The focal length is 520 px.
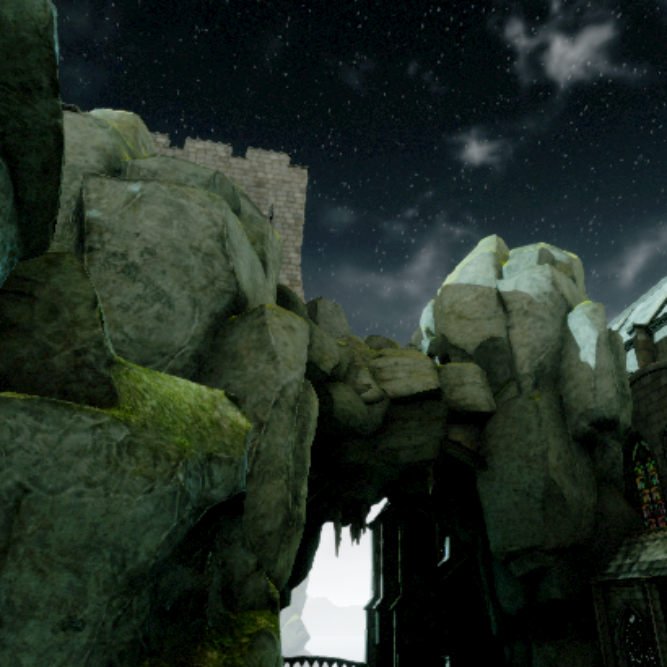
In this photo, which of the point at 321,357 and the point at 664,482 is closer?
the point at 321,357

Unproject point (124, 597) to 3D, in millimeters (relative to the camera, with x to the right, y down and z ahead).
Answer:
(-1953, 2509, 5023)

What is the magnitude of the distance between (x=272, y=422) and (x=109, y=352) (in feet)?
13.0

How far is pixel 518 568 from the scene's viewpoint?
19.8 meters

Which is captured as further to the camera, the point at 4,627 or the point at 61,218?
the point at 61,218

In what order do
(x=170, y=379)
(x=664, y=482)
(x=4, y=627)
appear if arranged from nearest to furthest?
1. (x=4, y=627)
2. (x=170, y=379)
3. (x=664, y=482)

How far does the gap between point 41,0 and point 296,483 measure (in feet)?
29.6

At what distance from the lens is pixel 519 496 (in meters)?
20.2

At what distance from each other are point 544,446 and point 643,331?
12718mm

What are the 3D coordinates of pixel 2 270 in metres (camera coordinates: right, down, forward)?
(-3.05, -0.56, 5.23)

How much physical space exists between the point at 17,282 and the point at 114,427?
236cm

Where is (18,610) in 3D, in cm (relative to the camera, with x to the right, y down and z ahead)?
(-255, 228, 442)

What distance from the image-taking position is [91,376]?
6.06 m

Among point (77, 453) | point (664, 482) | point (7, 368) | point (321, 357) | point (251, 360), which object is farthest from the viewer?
point (664, 482)

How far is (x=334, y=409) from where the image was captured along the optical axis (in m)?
19.2

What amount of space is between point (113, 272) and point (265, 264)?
4316 millimetres

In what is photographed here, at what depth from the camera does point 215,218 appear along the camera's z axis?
11.6 metres

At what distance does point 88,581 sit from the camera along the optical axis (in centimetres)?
479

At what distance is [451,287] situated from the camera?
27866 millimetres

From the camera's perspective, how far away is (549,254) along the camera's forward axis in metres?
25.7

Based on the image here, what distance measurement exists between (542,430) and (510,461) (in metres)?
1.88

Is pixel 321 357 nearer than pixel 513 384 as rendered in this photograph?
Yes

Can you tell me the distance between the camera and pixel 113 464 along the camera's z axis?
5196mm
